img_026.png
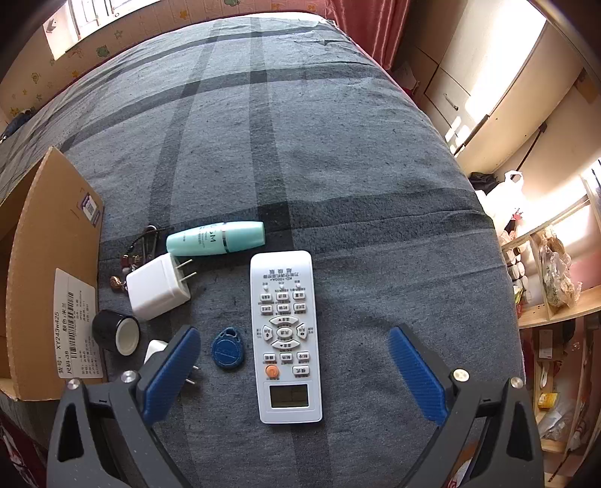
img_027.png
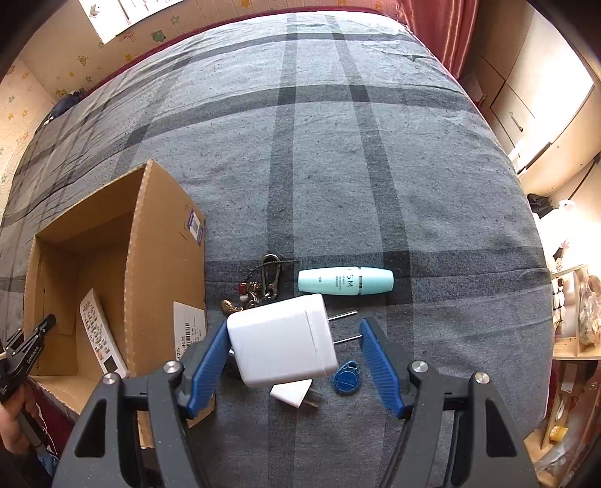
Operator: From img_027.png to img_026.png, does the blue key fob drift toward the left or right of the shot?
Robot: left
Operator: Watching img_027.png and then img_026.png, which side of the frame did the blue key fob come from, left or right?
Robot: right
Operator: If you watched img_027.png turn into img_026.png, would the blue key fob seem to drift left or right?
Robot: left
